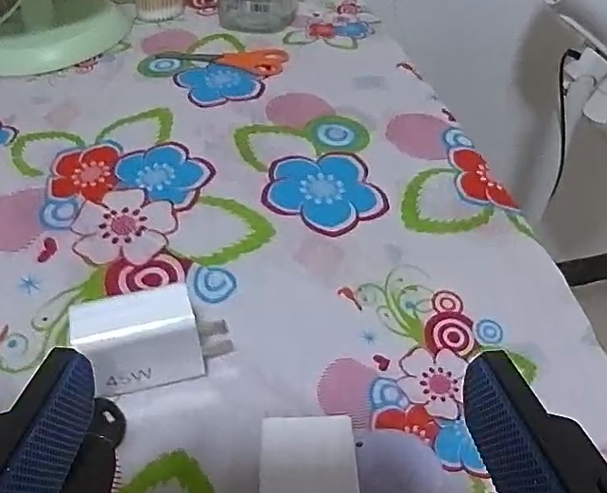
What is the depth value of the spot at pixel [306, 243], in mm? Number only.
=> 342
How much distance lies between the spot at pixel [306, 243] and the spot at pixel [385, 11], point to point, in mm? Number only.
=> 497
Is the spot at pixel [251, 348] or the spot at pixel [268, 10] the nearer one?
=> spot at pixel [251, 348]
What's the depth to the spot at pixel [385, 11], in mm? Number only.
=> 720
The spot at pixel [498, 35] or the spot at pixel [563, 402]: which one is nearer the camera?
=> spot at pixel [563, 402]
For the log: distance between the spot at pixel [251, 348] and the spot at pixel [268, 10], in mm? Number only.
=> 384
